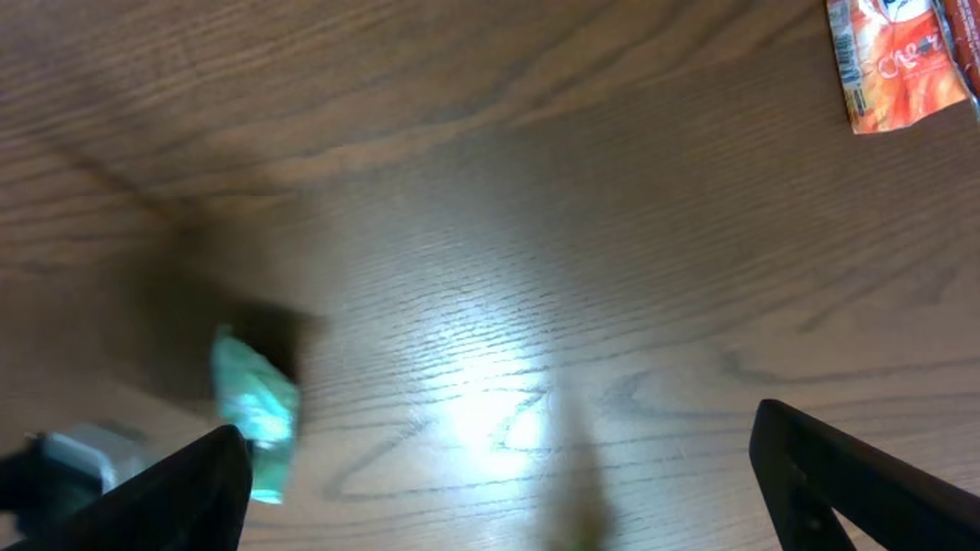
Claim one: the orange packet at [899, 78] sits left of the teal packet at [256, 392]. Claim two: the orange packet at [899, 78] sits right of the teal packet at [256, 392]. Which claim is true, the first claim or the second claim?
the second claim
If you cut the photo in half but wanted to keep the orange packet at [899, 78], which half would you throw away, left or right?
left
